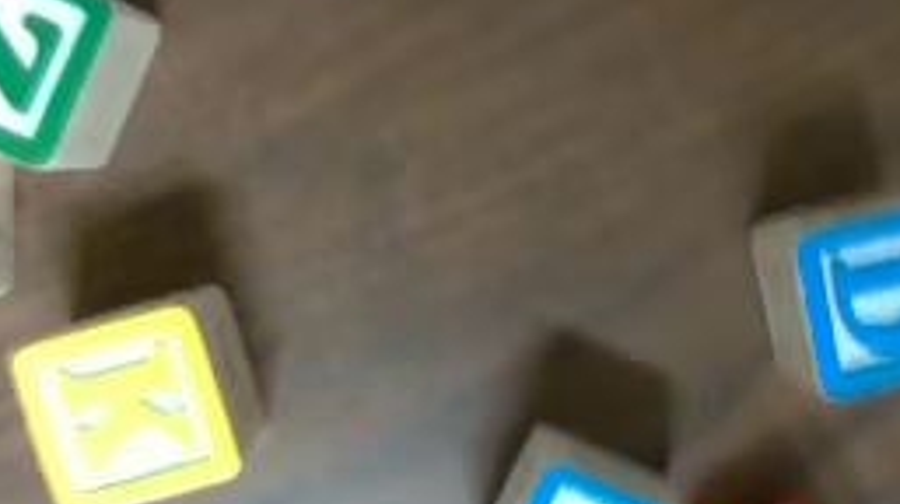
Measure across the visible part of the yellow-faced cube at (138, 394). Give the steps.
Physical size ≈ 3.1 cm
Edges: (115, 317), (168, 495)
Size in pixels = √((168 - 115)² + (495 - 317)²) = 186 px
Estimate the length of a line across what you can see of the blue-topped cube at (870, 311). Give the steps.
Physical size ≈ 3.4 cm
Edges: (850, 209), (887, 391)
Size in pixels = √((887 - 850)² + (391 - 209)²) = 186 px
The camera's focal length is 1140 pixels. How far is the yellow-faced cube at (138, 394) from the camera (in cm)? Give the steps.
Distance from the camera = focal length × physical size / size in pixels = 1140 × 3.1 / 186 = 19.0 cm
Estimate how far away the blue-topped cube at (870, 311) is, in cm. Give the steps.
Distance from the camera = focal length × physical size / size in pixels = 1140 × 3.4 / 186 = 20.8 cm
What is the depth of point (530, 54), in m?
0.22
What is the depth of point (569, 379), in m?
0.23
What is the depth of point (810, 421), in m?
0.24
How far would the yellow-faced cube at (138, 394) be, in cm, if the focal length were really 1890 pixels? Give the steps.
Distance from the camera = focal length × physical size / size in pixels = 1890 × 3.1 / 186 = 31.5 cm
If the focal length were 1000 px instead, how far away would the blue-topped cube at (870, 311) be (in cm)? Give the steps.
Distance from the camera = focal length × physical size / size in pixels = 1000 × 3.4 / 186 = 18.3 cm
